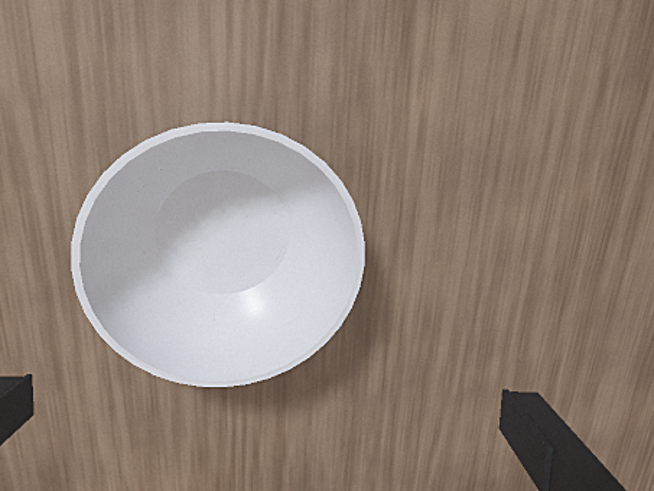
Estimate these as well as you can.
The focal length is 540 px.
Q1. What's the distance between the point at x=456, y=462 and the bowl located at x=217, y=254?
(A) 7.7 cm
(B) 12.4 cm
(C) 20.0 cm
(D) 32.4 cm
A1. (C)

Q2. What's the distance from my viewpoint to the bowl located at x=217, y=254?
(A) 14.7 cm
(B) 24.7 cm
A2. (B)

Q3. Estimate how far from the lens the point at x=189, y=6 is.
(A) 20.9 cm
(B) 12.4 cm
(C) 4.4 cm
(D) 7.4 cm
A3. (A)

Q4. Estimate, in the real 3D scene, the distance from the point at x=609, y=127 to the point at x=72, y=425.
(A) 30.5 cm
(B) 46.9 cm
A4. (A)

